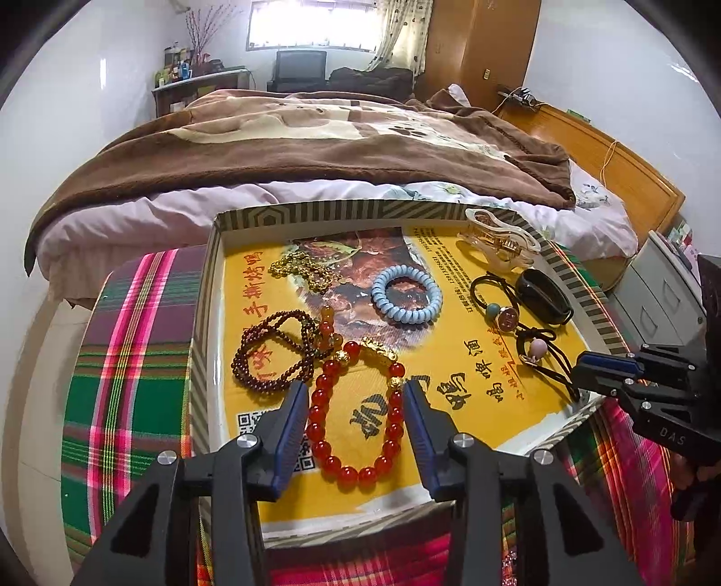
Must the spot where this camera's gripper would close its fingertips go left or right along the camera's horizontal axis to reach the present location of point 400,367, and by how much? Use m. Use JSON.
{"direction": "right", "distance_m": 0.026}

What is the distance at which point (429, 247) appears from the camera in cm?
25.4

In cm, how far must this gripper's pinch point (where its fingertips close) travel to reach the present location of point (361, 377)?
3.0

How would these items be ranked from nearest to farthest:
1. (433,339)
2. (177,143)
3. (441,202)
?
(433,339), (441,202), (177,143)

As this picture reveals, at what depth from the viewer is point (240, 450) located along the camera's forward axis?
0.235ft

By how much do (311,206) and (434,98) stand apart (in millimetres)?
1857

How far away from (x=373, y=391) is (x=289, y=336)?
2.47 inches

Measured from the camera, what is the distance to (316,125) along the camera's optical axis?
669 millimetres

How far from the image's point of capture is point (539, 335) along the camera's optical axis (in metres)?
0.19

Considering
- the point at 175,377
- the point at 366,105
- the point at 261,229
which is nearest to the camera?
the point at 175,377

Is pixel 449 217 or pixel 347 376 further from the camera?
pixel 449 217

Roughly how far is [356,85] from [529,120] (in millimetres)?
1292

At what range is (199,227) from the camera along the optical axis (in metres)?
0.36

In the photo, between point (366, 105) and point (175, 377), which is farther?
point (366, 105)

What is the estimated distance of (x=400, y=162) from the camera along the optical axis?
0.54m

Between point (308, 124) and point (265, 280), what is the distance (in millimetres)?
719

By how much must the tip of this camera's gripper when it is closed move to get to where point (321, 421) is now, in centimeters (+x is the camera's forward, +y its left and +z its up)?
(0.8, 1.9, -2.2)

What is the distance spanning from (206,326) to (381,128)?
913mm

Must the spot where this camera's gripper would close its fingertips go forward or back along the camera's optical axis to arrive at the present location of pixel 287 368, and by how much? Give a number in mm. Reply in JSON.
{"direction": "forward", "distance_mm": 27}

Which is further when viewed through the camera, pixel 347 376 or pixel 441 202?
pixel 441 202

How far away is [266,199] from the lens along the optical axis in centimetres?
39.1

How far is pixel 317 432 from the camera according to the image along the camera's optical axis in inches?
5.20

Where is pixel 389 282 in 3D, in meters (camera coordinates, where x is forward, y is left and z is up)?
(0.213, -0.025, 0.026)

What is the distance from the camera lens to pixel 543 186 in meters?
0.72

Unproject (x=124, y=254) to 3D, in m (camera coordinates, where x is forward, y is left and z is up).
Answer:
(0.336, 0.392, 0.104)

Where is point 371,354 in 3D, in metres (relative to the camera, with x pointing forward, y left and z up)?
(0.166, -0.009, -0.024)

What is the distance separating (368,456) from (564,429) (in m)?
0.12
